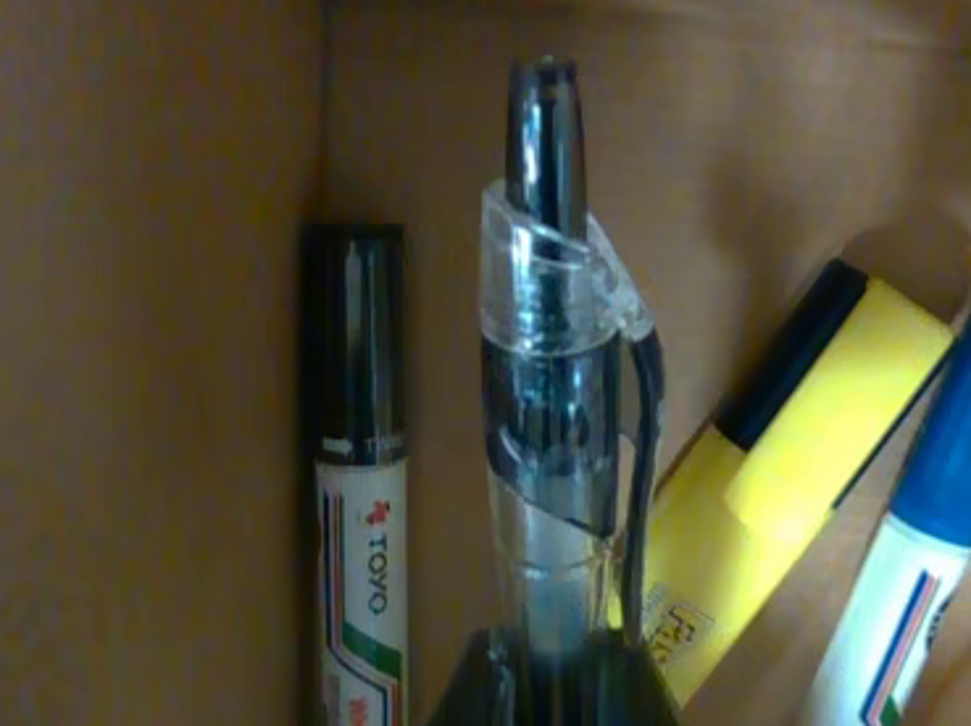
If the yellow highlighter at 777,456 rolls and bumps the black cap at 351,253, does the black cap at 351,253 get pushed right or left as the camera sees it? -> left
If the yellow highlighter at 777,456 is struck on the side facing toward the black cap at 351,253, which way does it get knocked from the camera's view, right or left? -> right
